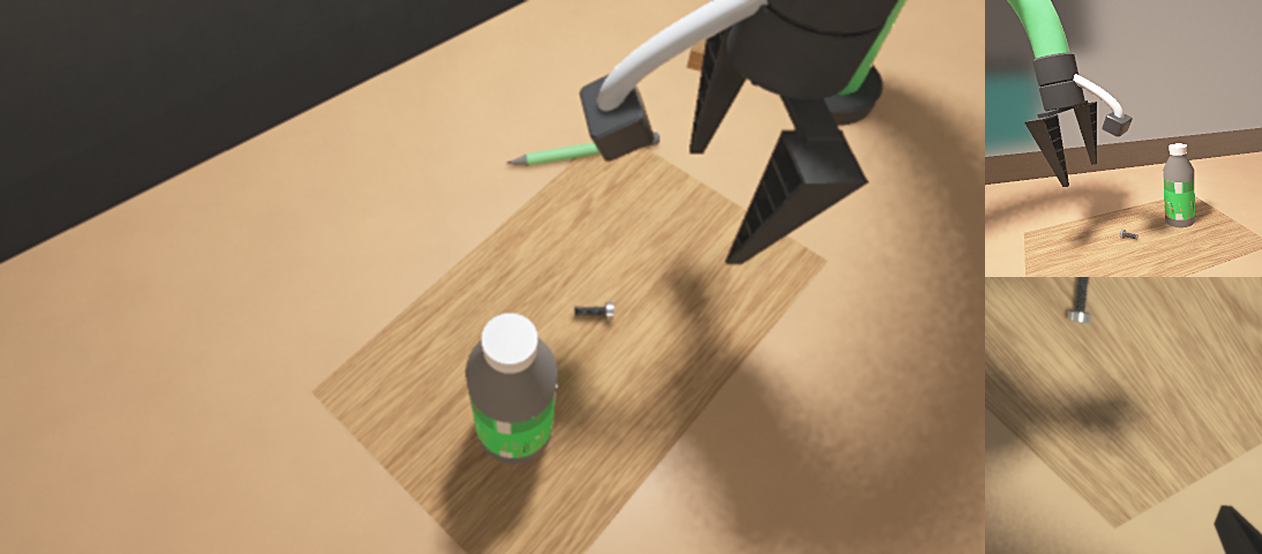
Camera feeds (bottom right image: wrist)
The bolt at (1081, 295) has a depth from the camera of 16.3 cm.
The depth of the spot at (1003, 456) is 21.1 cm.
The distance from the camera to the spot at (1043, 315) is 17.4 cm.
